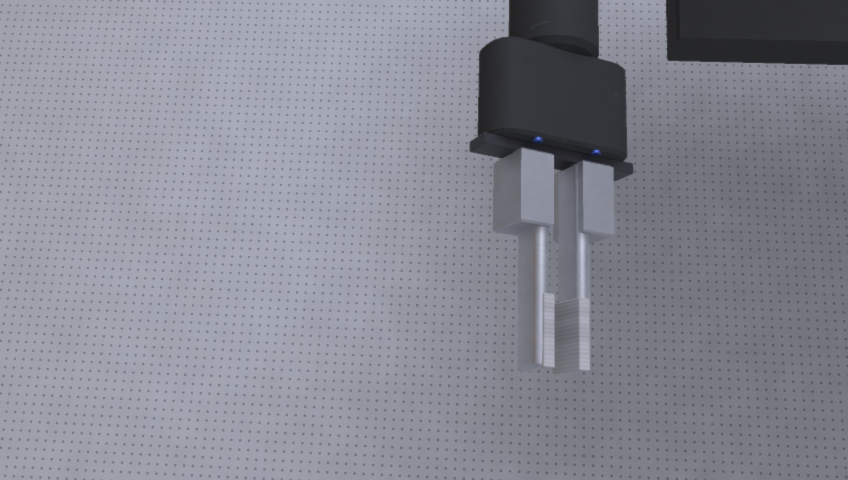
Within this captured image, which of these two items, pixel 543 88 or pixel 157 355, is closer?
pixel 543 88

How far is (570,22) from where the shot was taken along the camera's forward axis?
454 mm

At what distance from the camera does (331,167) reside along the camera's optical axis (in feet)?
3.963

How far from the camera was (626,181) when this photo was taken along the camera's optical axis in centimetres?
118.7

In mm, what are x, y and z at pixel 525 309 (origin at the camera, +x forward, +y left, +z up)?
(434, -48, -33)

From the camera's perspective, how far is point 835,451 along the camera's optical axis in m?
1.090

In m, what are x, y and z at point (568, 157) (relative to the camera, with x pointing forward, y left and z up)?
(0.455, -0.071, 0.041)

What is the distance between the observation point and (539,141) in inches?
17.48

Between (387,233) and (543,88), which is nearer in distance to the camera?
(543,88)

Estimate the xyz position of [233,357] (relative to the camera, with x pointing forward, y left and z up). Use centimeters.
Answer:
(114.8, 23.7, -14.6)

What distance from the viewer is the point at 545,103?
1.461 feet

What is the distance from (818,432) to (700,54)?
0.688 m

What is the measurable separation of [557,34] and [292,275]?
2.530 ft

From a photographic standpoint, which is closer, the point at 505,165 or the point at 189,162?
the point at 505,165

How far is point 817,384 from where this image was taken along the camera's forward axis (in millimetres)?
1111

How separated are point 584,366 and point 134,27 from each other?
3.379 ft

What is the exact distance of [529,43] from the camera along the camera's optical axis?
0.448 metres

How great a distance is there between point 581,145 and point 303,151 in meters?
0.802

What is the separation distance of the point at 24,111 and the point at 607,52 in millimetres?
789

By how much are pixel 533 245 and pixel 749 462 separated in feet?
2.558

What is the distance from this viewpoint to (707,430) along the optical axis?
110.2cm
